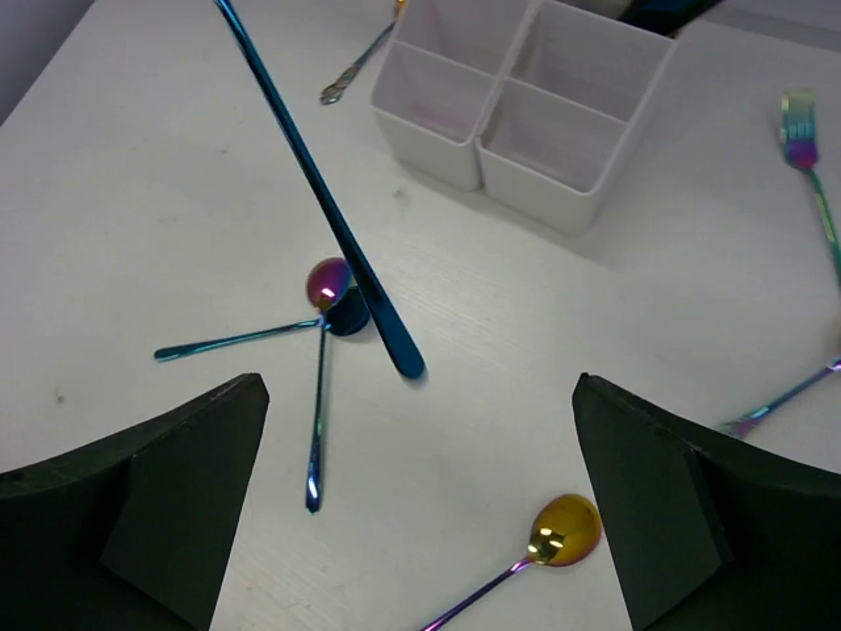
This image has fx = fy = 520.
To put the rainbow fork at pixel (799, 125) where the gold spoon at pixel (565, 526) is, should it go right or left in the photo?
Answer:
left
The rainbow fork at pixel (799, 125) is the target. Which way does the white containers at pixel (526, 107) have to move in the image to reach it, right or left?
Answer:
right
To be placed on the rainbow fork at pixel (799, 125), does the gold spoon at pixel (565, 526) have to go down or up in the frame?
Answer:
up
To bring the gold spoon at pixel (565, 526) over to the white containers at pixel (526, 107), does the robot need to move it down or up in the image?
Answer:
up
